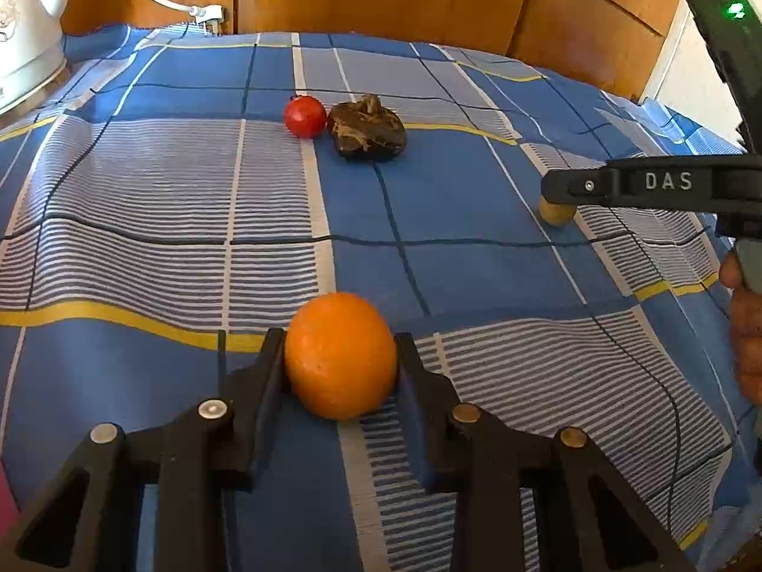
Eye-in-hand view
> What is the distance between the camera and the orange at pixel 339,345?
10.4 cm
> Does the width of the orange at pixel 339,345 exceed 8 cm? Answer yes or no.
no
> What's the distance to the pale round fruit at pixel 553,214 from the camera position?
18.7 cm
